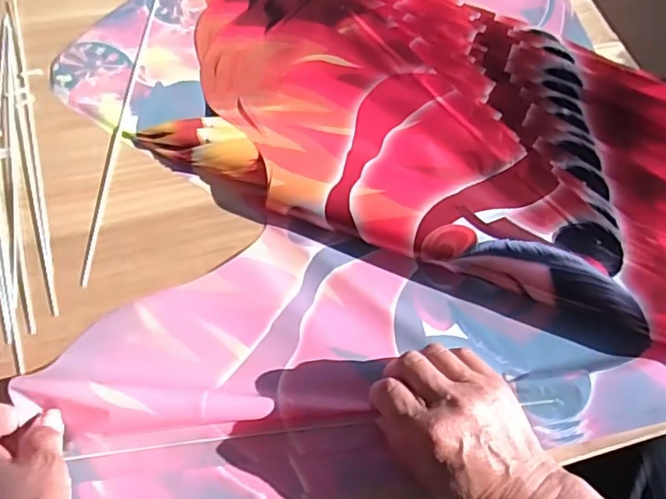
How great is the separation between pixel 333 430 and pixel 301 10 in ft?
1.35

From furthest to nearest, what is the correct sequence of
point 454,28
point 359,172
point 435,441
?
point 454,28
point 359,172
point 435,441

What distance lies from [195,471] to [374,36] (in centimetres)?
40.9

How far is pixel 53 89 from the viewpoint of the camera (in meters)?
0.54

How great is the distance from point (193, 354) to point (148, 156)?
0.624 feet

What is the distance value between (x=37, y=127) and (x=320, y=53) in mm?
262

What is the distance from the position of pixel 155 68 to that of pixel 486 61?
31.6 centimetres

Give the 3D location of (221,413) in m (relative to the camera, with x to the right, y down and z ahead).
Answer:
(-0.072, 0.109, 0.382)

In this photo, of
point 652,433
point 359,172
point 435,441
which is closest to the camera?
point 435,441

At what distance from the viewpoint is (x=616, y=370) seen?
400mm

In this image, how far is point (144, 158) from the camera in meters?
0.51

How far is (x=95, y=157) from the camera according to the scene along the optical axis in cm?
50.4

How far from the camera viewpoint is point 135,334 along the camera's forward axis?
42.5cm

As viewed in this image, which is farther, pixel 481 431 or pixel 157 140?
pixel 157 140

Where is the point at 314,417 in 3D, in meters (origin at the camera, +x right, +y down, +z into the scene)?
(-0.012, 0.114, 0.388)

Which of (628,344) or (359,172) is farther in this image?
(359,172)

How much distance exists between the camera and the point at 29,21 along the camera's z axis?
58.7 centimetres

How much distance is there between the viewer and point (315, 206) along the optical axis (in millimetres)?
452

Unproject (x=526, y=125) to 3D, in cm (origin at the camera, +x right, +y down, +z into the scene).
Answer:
(17.0, -10.9, 48.4)

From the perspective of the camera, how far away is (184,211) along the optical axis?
0.48 metres

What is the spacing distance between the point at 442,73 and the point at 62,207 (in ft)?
1.15

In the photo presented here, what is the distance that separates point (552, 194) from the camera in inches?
17.62
